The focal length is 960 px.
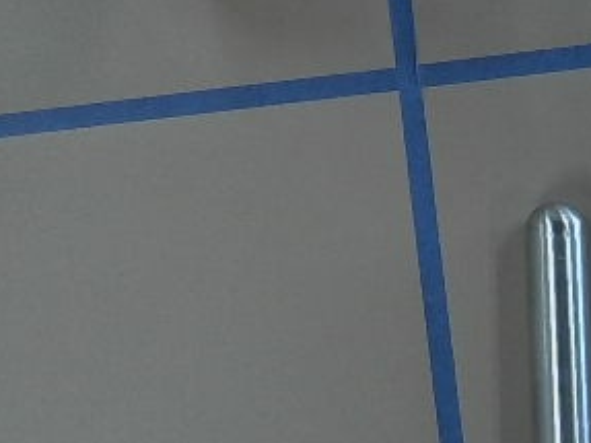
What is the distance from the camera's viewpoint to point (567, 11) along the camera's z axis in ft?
1.283

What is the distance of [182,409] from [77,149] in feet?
0.390

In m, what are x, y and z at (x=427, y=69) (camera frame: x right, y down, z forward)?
(0.055, -0.064, 0.398)

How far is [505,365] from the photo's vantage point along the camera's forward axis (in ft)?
1.306

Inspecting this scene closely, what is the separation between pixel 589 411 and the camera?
38.1cm

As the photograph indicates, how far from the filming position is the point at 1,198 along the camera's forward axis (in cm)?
41.8

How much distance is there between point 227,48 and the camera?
40.6 centimetres

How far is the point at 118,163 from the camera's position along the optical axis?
413 millimetres

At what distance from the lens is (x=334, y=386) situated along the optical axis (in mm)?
406

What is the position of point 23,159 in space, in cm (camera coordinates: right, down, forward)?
(-11.6, -2.7, 41.7)

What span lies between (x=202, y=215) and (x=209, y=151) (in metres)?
0.027

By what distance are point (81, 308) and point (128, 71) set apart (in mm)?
103

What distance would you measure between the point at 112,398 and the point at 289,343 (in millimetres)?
79

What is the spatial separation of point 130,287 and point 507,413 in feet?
0.547

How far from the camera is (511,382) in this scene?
1.306ft

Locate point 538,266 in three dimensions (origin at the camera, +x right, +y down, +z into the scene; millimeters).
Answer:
(98, 18, 383)

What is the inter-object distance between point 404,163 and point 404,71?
39 mm

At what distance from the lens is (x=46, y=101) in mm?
415
